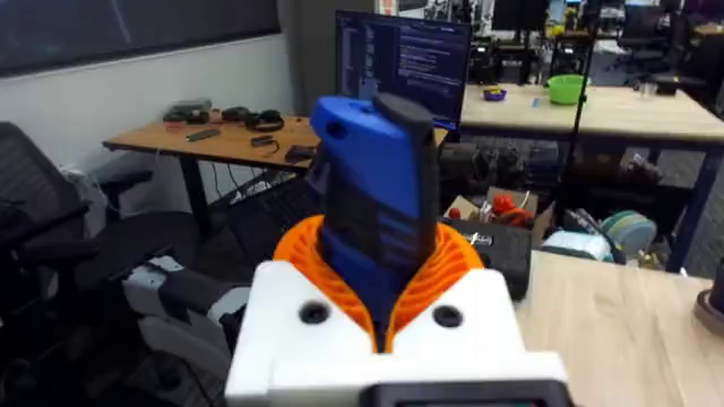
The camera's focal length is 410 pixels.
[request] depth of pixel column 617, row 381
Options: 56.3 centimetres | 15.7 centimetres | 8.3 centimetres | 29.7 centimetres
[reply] 56.3 centimetres
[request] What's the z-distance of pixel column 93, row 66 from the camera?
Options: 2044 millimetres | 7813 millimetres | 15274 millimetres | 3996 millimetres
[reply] 2044 millimetres
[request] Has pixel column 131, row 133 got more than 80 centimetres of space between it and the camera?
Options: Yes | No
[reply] Yes
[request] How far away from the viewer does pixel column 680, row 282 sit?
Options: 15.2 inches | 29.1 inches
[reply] 29.1 inches
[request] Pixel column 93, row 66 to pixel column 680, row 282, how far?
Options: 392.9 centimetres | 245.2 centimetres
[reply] 245.2 centimetres
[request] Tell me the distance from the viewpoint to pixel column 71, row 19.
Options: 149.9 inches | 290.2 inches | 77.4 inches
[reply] 77.4 inches
